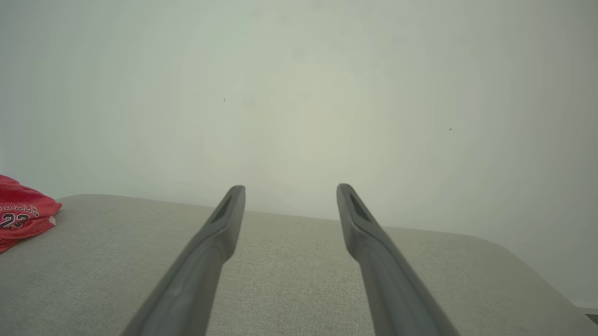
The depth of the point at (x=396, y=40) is 50.4 cm.
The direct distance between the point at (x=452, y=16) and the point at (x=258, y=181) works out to 59.8 cm.
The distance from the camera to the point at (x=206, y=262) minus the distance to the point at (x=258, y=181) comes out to -59.1 cm.
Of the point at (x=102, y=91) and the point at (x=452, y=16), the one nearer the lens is the point at (x=452, y=16).
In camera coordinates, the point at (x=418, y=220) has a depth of 61.9 cm.
